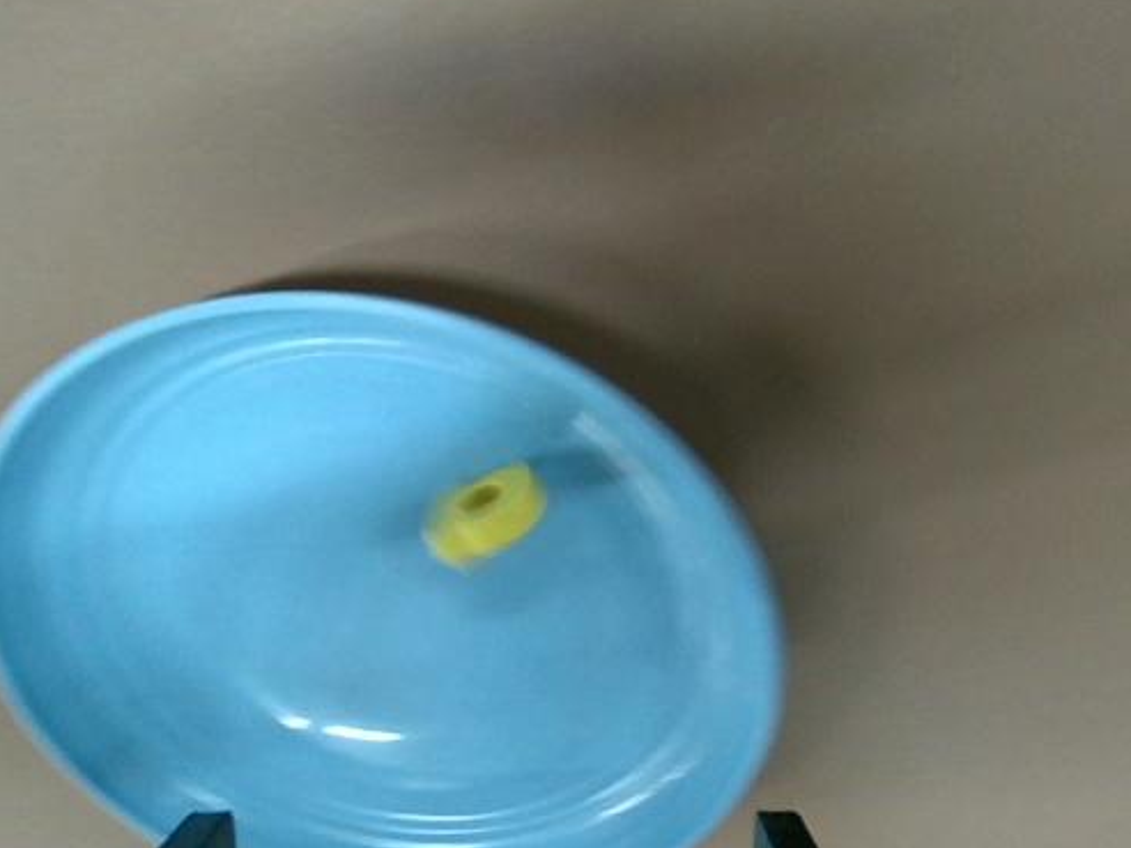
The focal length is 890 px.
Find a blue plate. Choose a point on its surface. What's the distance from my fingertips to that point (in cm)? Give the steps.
Where the fingertips would meet: pixel (498, 831), depth ≈ 16.4 cm
Blue plate: pixel (221, 621), depth ≈ 24.0 cm
Ahead = object depth − fingertip depth = 24.0 − 16.4 = 7.6 cm
Right of the fingertips ≈ -8.0 cm
Down from the fingertips ≈ -2.8 cm
Distance = √(ahead² + right² + down²) = √(7.6² + (-8.0)² + (-2.8)²) = 11.4 cm
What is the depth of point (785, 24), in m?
0.162
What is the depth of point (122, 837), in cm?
29.9
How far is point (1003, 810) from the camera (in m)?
0.262
